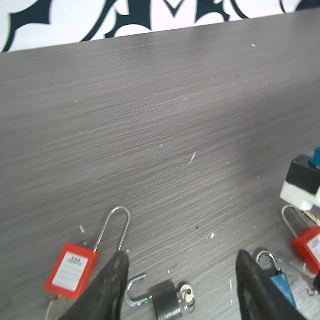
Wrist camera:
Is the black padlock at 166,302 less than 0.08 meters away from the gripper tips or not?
Nope.
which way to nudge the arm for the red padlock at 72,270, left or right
Left!
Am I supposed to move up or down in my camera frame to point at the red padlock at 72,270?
Down, toward the red padlock at 72,270.
